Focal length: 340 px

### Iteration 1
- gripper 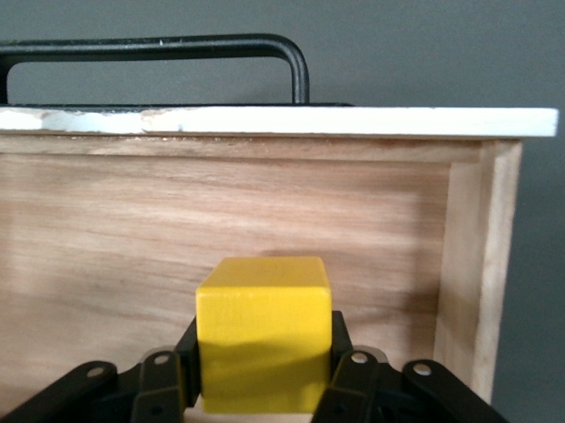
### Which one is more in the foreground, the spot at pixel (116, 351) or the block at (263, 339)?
the block at (263, 339)

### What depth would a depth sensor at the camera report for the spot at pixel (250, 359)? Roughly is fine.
roughly 12 cm

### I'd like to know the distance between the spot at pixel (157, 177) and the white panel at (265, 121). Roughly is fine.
roughly 11 cm

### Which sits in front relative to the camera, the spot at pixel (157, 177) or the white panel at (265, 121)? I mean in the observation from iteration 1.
the white panel at (265, 121)

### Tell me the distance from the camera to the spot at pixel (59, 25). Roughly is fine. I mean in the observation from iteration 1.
roughly 30 cm


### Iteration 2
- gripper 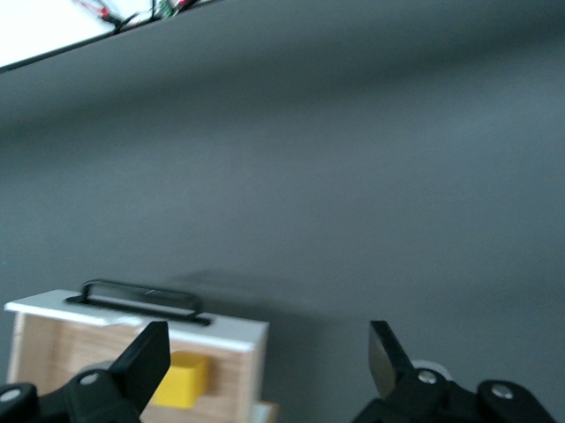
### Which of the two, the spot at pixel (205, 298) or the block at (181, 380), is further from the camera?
the spot at pixel (205, 298)

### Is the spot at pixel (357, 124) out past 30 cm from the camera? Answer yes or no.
yes

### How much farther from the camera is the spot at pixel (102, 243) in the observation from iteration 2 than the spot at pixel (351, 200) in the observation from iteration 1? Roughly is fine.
40 cm

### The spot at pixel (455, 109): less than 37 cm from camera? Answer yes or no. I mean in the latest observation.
no

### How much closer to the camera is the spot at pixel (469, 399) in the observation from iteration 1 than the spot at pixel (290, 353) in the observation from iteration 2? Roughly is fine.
46 cm

